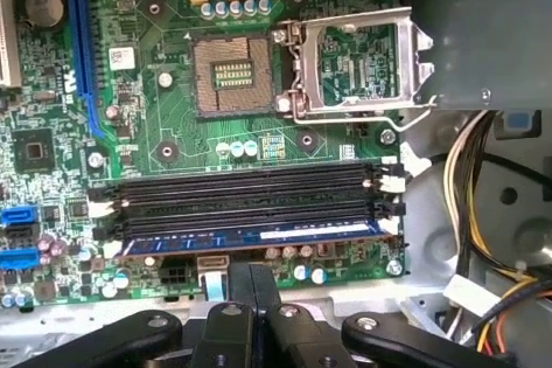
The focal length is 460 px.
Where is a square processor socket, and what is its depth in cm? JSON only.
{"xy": [230, 66], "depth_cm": 24.3}
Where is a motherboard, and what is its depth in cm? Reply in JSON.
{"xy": [120, 9], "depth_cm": 24.2}
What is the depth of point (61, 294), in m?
0.257
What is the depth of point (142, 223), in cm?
24.7
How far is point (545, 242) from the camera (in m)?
0.263
